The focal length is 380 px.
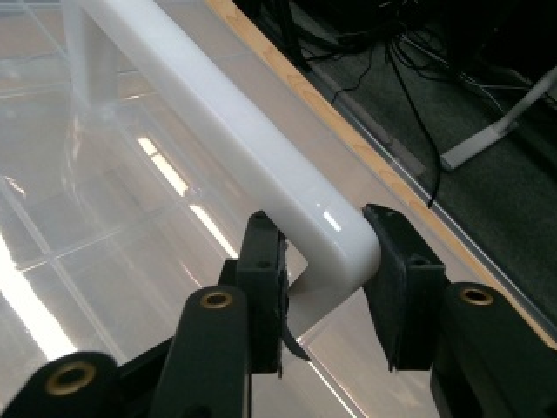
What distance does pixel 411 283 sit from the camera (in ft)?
0.241

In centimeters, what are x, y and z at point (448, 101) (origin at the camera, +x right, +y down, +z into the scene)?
(71.5, -45.1, 156.0)

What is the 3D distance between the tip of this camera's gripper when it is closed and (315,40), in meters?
1.597

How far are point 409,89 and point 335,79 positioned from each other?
12.92 inches

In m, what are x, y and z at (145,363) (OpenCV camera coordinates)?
(-0.023, 0.026, 0.065)

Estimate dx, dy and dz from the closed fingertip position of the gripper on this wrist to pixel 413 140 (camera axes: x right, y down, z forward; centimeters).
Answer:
(49.7, -26.6, 129.8)

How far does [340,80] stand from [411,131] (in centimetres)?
34.3

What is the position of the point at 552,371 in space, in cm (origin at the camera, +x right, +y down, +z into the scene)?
(3.8, 2.3, 5.1)

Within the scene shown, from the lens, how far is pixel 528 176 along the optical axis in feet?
4.714

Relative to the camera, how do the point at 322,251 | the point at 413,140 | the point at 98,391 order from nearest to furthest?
the point at 98,391
the point at 322,251
the point at 413,140

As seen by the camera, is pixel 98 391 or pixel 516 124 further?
pixel 516 124

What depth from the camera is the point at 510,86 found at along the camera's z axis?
1.641 metres

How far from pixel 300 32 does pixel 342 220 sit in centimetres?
163.2

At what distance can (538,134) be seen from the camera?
157.8 centimetres

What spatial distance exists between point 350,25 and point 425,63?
0.383 metres

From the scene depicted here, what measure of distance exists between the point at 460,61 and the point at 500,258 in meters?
0.877

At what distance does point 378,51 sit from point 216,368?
1.783 meters

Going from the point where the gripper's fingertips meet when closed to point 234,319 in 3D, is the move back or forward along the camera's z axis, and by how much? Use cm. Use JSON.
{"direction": "back", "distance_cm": 4.7}

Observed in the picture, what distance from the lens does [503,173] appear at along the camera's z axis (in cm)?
141.6

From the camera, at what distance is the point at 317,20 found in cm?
161.1

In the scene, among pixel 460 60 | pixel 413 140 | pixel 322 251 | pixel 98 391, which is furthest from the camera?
pixel 460 60

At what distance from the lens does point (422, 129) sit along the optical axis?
1.444 metres

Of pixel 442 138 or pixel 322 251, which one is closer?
pixel 322 251

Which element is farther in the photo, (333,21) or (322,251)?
(333,21)

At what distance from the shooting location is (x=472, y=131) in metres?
1.496

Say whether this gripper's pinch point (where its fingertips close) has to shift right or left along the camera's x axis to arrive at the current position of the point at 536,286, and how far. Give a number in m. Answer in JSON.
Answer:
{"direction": "right", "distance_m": 0.830}

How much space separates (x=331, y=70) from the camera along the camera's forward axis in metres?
1.507
